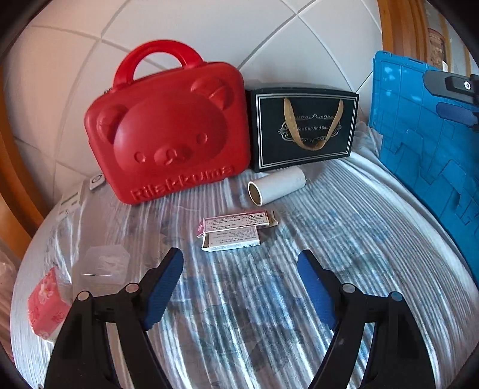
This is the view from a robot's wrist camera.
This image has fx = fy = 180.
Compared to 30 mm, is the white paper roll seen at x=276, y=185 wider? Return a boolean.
true
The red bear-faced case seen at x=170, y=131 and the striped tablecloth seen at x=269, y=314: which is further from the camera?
the red bear-faced case
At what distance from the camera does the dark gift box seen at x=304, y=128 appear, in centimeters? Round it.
roughly 34 cm
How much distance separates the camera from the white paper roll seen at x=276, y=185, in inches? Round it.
roughly 12 in
